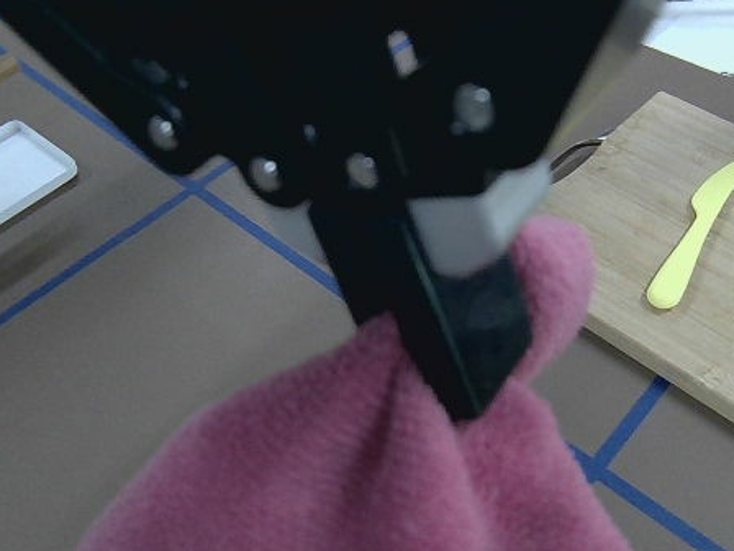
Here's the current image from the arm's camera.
Operator: Who's closer to the camera, the spot at column 688, row 125 or the cloth near column 374, row 535?
Robot: The cloth near column 374, row 535.
Operator: Length of the straight line joining the spot at column 484, row 128 and the spot at column 371, row 287 (centimetres)?
Robot: 4.0cm.
Operator: Is it the spot at column 130, row 418 or the spot at column 118, row 202 that's farther from the camera?
Robot: The spot at column 118, row 202.
Operator: Tell me the distance from the camera to the spot at column 138, row 158. Use centimetres.
Robot: 69.3cm.
Operator: I'd like the distance from the camera to the spot at column 484, row 128. Use centimetres.
Robot: 8.6cm.
Operator: What distance is the spot at column 348, row 294 from the camera at (centimetres)?
Robot: 12.3cm.
